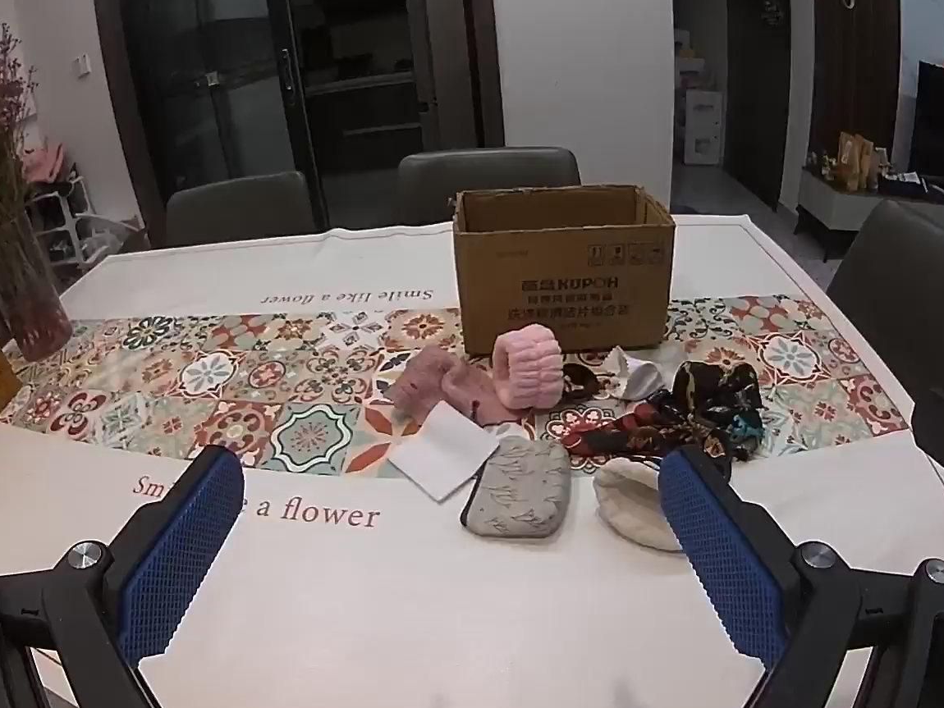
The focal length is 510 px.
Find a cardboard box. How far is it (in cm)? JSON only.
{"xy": [577, 261], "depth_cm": 50.7}
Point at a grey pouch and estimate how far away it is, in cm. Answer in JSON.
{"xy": [522, 486], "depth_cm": 39.9}
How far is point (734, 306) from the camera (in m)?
0.61
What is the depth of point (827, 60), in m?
1.88
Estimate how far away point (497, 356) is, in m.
0.50
